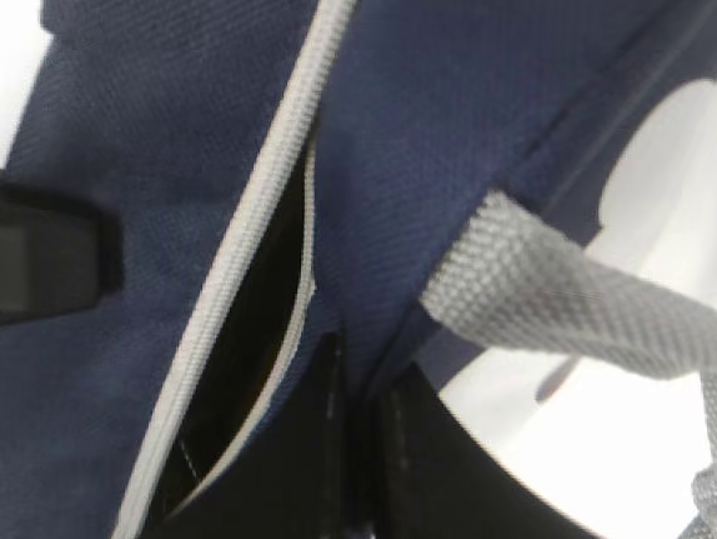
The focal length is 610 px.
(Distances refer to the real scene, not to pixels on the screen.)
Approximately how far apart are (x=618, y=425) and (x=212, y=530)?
0.297m

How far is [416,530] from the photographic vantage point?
62 millimetres

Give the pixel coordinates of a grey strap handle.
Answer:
(587, 295)

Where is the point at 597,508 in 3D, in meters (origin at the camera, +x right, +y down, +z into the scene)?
(0.122, 0.122, 0.319)

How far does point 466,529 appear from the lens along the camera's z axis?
0.062m

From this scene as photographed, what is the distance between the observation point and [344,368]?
10.2cm

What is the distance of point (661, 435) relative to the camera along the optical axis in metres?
0.309

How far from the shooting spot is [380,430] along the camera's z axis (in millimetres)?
87

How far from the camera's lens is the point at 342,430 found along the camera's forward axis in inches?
3.42

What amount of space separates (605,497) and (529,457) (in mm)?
41

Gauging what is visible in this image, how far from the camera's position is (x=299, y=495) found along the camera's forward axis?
0.069m

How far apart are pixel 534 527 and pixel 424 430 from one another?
23 millimetres

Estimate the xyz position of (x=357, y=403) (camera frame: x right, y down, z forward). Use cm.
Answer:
(0.0, 2.2, 10.2)

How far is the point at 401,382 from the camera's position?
0.097 meters

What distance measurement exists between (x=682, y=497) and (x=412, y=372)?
27.2 centimetres
